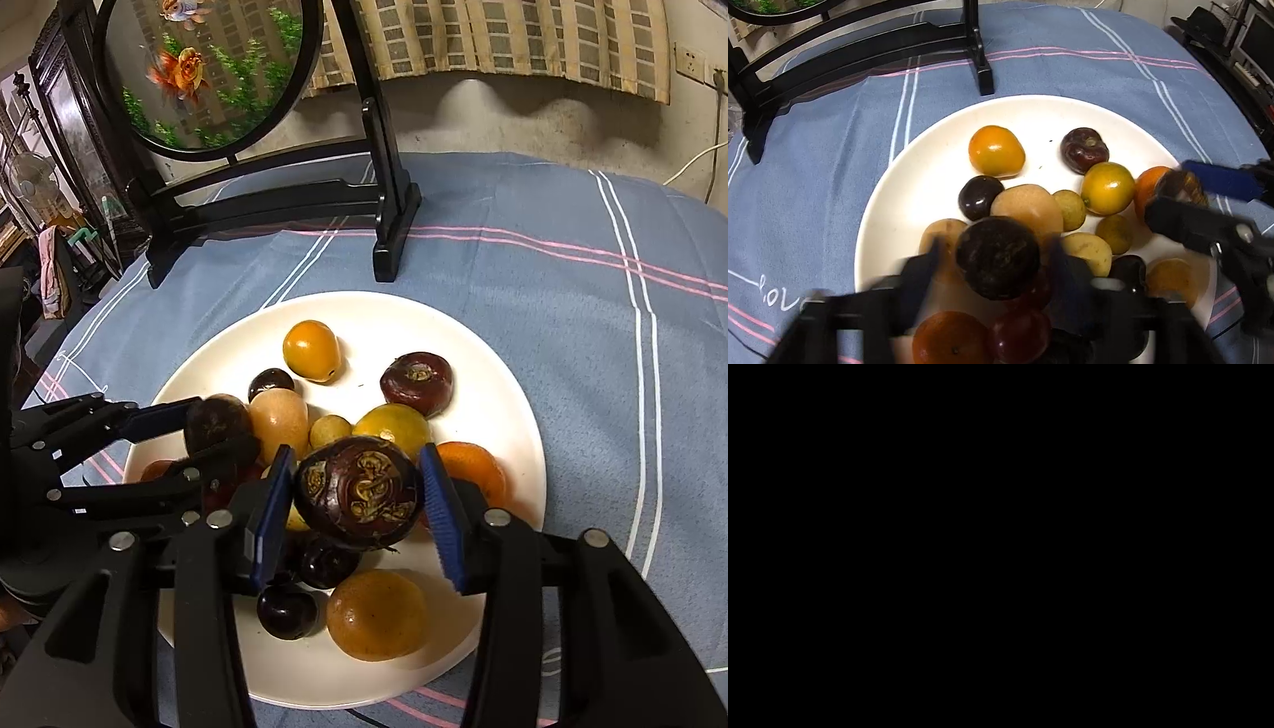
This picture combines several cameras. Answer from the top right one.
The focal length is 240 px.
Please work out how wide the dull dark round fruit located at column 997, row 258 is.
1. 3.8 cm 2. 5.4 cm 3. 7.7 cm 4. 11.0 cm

1. 3.8 cm

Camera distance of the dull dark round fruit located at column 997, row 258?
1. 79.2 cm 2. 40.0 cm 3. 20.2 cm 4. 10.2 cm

4. 10.2 cm

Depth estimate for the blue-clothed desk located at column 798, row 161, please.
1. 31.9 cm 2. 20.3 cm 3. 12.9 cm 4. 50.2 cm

2. 20.3 cm

